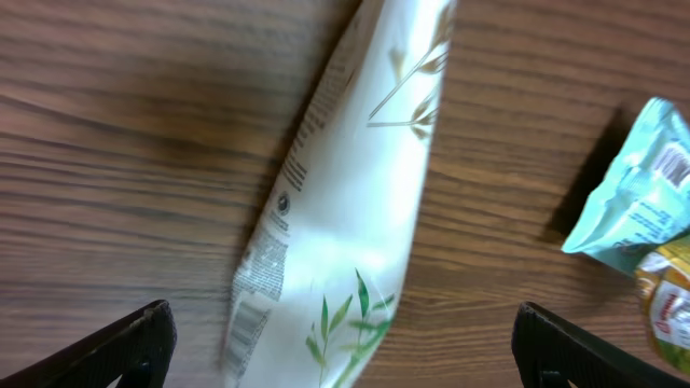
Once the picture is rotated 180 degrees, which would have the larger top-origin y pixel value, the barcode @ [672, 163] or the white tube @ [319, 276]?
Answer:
the barcode
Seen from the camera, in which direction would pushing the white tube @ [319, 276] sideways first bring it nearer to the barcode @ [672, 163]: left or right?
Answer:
right
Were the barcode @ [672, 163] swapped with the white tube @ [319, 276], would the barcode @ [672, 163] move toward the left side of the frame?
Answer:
yes
